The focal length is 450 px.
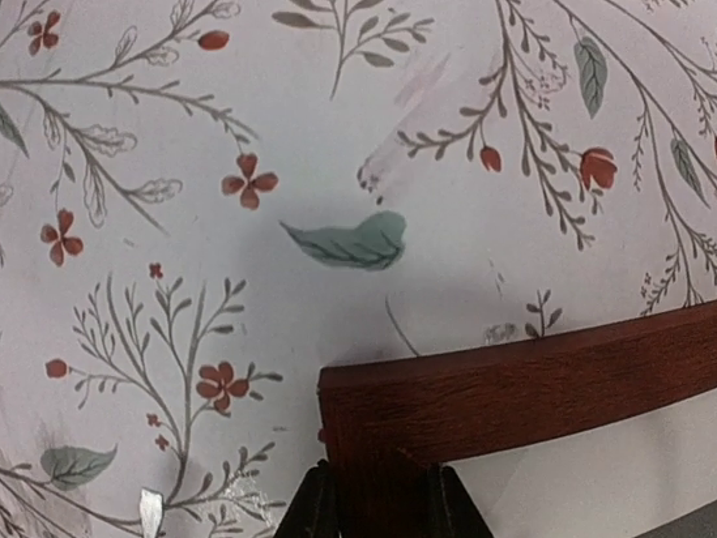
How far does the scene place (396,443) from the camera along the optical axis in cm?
8.9

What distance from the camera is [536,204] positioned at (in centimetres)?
10.2

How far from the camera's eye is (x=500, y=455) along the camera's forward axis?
0.101 meters

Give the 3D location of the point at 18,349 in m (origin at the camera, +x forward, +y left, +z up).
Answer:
(0.102, 0.098, -0.024)

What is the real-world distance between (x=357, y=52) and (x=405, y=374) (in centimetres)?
7.5

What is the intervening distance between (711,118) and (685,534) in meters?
0.141

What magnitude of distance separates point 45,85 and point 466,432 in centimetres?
14.2

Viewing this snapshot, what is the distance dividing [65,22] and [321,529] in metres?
0.142

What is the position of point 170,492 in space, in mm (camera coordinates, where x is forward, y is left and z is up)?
(105, 52, -62)

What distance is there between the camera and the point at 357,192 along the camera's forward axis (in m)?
0.101

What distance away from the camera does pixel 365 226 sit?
102 millimetres

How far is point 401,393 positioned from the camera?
0.089 metres

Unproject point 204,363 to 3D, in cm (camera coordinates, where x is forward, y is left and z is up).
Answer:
(10.3, 3.8, -2.3)

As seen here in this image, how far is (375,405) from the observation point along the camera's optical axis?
0.289 feet

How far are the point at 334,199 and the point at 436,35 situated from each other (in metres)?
0.049

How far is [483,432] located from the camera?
9.0cm

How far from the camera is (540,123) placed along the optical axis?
0.101 meters

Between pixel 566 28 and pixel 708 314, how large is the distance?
8.8cm
